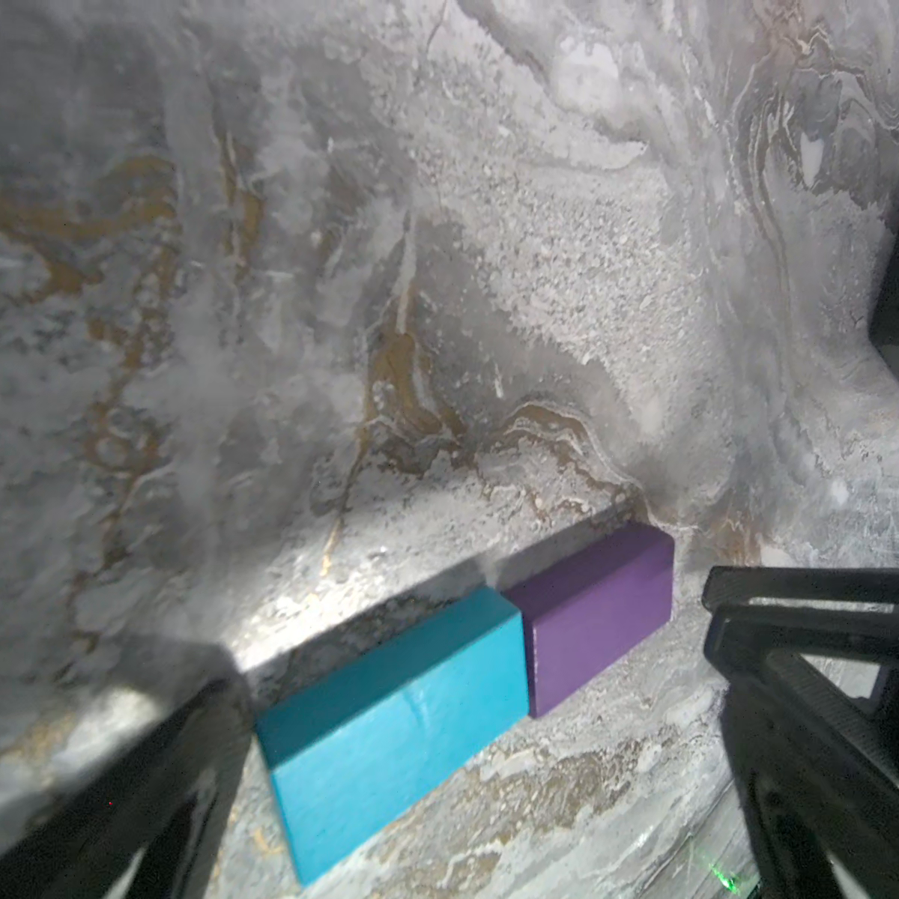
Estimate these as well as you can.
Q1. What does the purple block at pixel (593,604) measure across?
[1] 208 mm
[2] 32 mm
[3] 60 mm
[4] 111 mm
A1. [2] 32 mm

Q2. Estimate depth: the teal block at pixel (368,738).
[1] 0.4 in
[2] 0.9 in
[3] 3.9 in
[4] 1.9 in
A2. [3] 3.9 in

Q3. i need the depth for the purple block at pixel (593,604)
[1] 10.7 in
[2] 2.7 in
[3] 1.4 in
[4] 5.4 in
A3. [4] 5.4 in

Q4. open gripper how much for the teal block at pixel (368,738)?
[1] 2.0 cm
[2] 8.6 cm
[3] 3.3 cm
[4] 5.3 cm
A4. [3] 3.3 cm

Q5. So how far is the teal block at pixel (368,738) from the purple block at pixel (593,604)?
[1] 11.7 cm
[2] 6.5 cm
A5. [2] 6.5 cm

